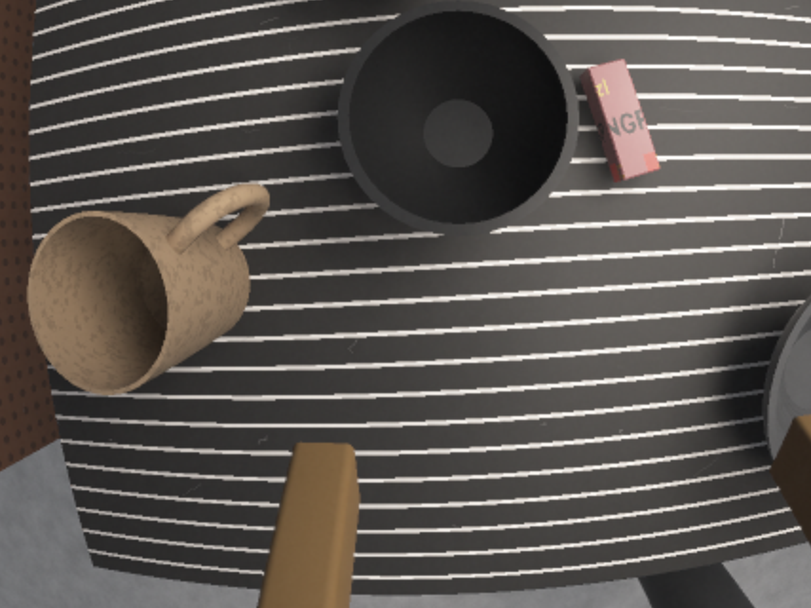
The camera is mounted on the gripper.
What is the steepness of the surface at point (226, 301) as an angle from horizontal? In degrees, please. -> 87 deg
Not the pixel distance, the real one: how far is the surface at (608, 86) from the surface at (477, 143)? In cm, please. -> 7 cm
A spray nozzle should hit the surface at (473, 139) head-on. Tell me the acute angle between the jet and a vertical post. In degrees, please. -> 0 deg
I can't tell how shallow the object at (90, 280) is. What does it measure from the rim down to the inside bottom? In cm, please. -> 9 cm
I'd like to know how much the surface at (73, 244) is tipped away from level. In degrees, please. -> 89 deg
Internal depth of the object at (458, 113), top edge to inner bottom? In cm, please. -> 5 cm
